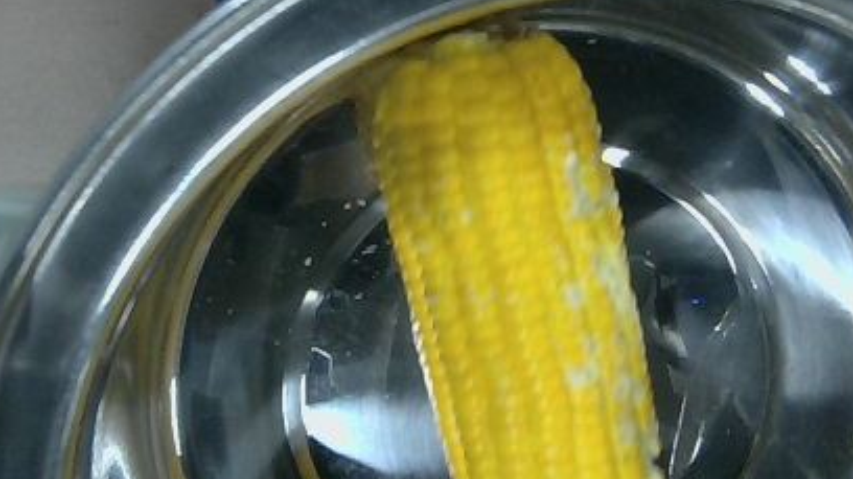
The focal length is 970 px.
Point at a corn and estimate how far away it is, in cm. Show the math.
Location: (496, 183)
Edge pixels: (430, 388), (639, 337)
Span in pixels = √((639 - 430)² + (388 - 337)²) = 215 px
True span ≈ 4.8 cm
Depth = focal length × true span / span in pixels = 970 × 4.8 / 215 = 21.7 cm
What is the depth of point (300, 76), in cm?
15.7
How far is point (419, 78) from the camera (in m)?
0.20
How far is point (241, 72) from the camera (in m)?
0.15
